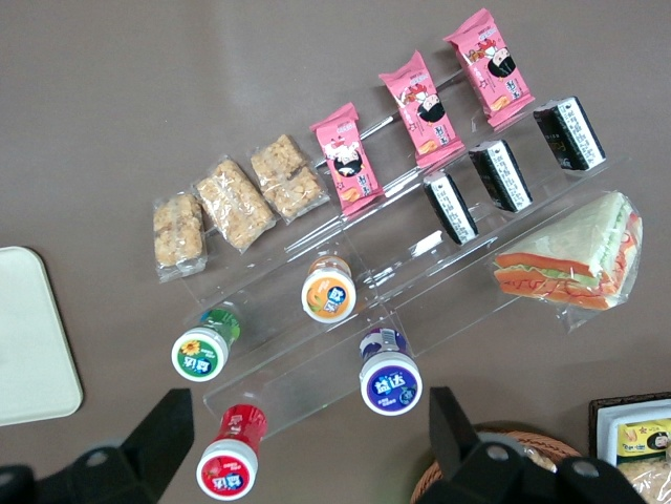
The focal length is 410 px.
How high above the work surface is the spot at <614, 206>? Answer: approximately 18.2 cm
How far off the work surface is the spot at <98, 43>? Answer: approximately 0.0 cm
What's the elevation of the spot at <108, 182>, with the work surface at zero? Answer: approximately 0.0 cm
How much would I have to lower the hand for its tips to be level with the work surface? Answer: approximately 42.0 cm
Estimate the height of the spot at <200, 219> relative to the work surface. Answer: approximately 2.6 cm
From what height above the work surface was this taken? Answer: approximately 56.2 cm
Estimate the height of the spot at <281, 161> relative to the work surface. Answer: approximately 3.5 cm
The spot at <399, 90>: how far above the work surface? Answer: approximately 6.5 cm
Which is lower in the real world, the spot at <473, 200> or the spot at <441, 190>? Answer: the spot at <473, 200>
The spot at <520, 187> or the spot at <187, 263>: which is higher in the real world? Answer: the spot at <520, 187>
